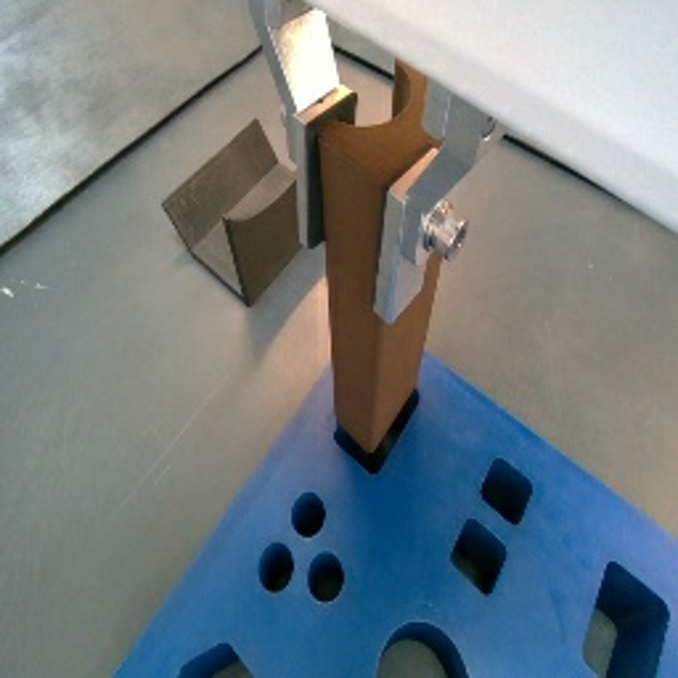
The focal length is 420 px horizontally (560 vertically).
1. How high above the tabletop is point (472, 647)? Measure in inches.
Roughly 2.0 in
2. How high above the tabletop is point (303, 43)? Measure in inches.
Roughly 8.4 in
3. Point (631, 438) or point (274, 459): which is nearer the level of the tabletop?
Point (631, 438)
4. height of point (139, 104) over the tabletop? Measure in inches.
Roughly 0.8 in
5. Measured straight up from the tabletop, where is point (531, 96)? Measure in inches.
Roughly 9.2 in
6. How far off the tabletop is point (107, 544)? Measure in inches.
Roughly 0.0 in
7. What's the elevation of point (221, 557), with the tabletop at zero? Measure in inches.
Roughly 2.0 in
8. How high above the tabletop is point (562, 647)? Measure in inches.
Roughly 2.0 in
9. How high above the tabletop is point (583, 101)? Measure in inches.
Roughly 9.3 in
